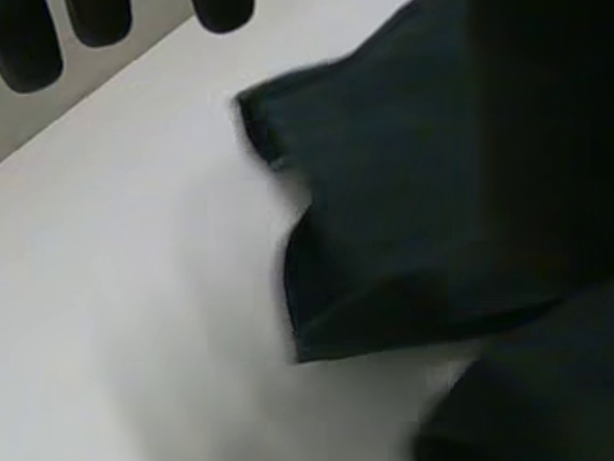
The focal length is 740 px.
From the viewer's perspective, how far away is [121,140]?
0.560m

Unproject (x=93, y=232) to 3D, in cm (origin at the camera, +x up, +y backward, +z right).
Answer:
(-0.1, -47.4, -14.1)

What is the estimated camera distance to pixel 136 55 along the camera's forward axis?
67.1cm

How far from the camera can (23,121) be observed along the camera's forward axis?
645mm

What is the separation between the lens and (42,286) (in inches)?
17.69

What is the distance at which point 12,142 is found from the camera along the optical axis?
25.43 inches

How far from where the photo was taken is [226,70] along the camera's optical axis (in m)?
0.560

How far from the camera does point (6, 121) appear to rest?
63.8cm

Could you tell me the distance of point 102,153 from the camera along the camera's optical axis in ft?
1.831

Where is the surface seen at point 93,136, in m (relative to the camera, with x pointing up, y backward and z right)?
(0.078, -0.593, -0.176)

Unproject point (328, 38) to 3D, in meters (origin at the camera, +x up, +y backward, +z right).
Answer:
(0.135, -0.523, 0.014)

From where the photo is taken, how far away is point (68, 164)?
574 mm
